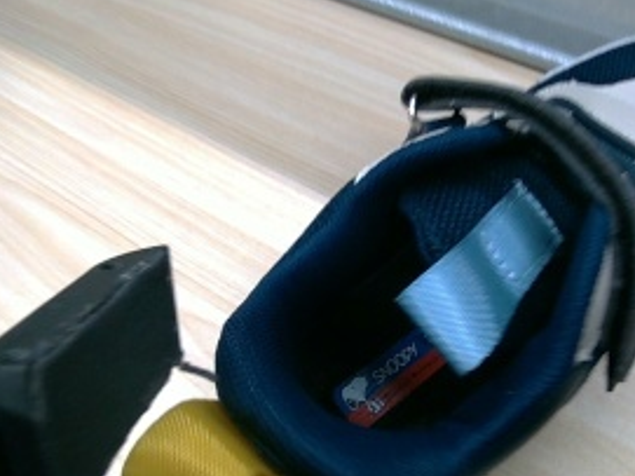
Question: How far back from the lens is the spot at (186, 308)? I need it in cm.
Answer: 21.5 cm

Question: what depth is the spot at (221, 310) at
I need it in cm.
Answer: 21.2 cm

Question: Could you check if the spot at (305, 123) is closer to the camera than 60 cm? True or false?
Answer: true

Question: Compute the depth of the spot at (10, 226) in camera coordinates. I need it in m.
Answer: 0.249 m

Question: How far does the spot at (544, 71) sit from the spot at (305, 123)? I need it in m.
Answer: 0.115 m

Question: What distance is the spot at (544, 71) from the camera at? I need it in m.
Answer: 0.229 m

